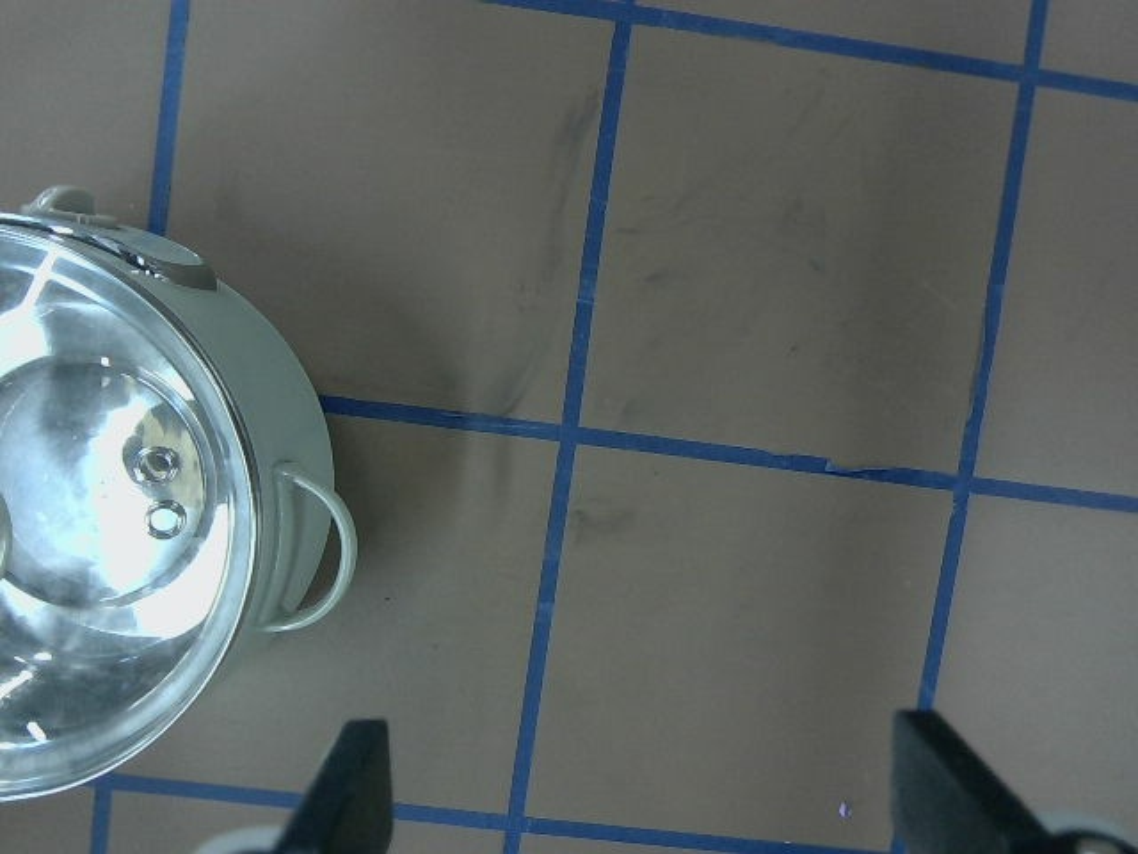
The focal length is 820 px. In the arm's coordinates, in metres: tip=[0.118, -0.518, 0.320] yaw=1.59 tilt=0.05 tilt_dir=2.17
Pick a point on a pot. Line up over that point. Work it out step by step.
Pot: at (168, 499)
Spot straight below the gripper: (572, 492)
Gap right in the picture ≈ -0.193 m
Gap up in the picture ≈ 0.015 m
Picture right, in the arm's axes = (cos(yaw), sin(yaw)) = (cos(1.59), sin(1.59)) = (-0.019, 1.000)
Picture up, in the arm's axes = (-sin(yaw), cos(yaw)) = (-1.000, -0.019)
Move = gap right · picture right + gap up · picture up = -0.193 · (-0.019, 1.000) + 0.015 · (-1.000, -0.019) = (-0.011, -0.193) m
Target = tip + move = (0.118, -0.518) + (-0.011, -0.193) = (0.107, -0.711) m
Distance to move = √((-0.011)² + (-0.193)²) = 0.193 m
Lined up before the move (within 0.02 m)? 0.193 ≥ 0.02, so no
